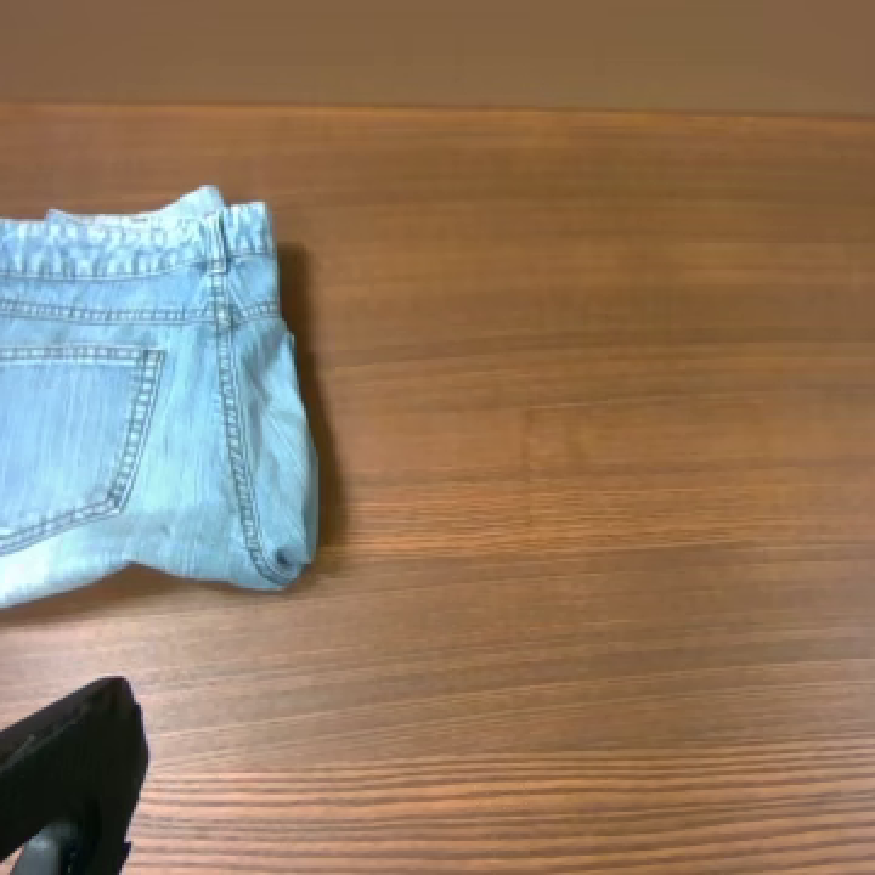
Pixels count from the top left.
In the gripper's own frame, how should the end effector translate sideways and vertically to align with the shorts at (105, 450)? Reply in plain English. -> Shift 249 millimetres left and 135 millimetres down.
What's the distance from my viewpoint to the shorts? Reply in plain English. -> It's 459 millimetres away.
